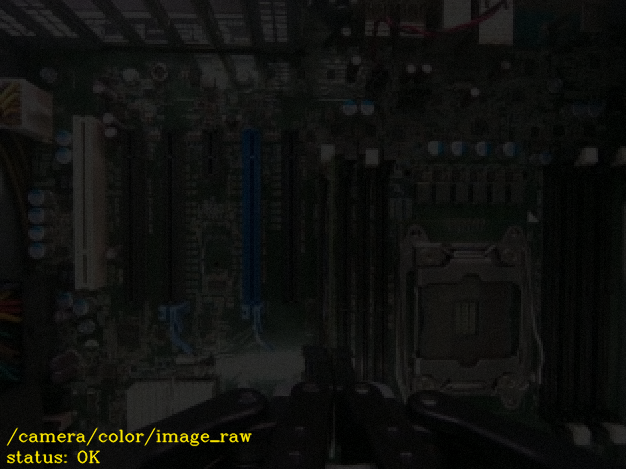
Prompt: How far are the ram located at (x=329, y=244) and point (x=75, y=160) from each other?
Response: 0.132m

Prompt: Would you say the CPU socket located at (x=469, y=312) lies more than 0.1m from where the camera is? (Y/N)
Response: Y

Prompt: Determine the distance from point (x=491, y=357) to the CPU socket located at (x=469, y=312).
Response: 0.028m

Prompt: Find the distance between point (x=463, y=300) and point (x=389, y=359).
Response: 0.051m

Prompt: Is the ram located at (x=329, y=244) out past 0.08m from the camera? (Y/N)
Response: Y

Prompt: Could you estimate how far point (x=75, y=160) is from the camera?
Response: 0.187m

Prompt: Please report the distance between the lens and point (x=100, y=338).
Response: 0.204m

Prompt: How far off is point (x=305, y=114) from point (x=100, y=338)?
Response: 0.162m

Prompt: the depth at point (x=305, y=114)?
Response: 0.206m

